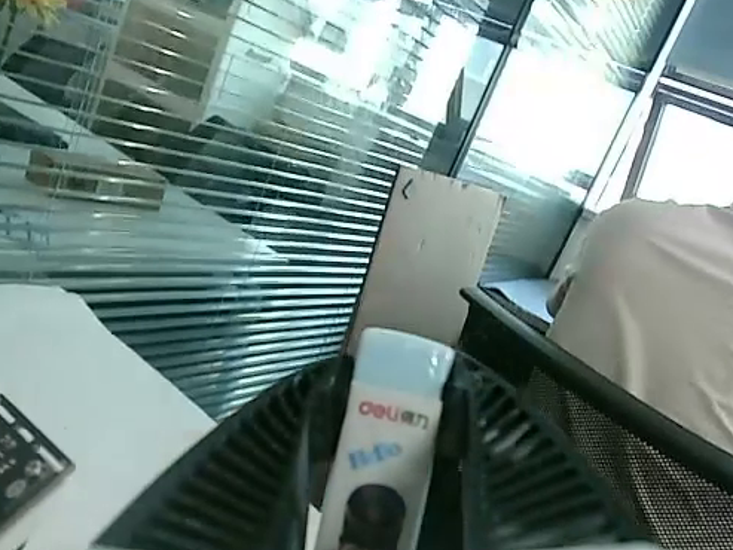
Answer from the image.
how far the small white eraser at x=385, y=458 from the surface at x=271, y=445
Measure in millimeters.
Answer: 26mm
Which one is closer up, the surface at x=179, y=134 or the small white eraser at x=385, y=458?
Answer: the small white eraser at x=385, y=458
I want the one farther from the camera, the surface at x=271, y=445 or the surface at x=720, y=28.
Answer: the surface at x=720, y=28
